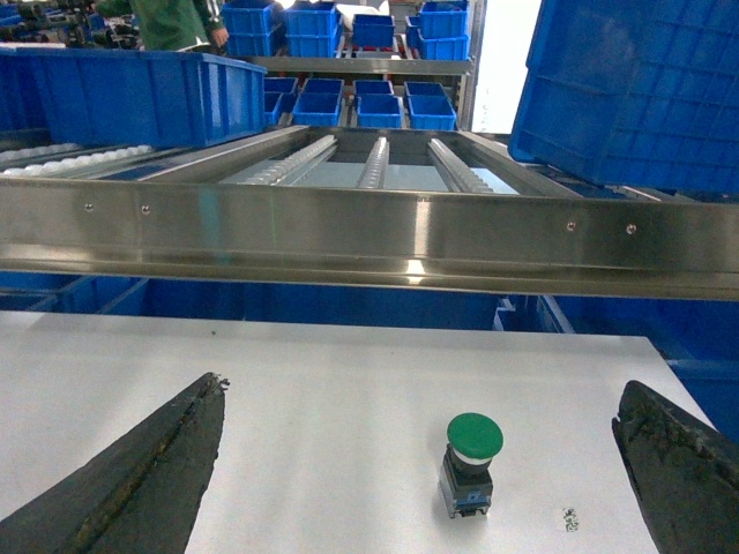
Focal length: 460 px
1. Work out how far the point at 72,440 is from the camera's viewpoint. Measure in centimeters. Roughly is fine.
40 centimeters or so.
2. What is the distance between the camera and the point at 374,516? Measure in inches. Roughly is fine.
Around 14 inches.
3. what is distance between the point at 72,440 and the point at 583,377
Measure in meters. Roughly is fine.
Around 0.48 meters, point to point.
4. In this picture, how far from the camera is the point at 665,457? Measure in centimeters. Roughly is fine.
Maybe 8 centimeters.
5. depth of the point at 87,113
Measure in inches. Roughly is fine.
Its depth is about 35 inches.
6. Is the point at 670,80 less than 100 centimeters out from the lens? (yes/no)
Yes
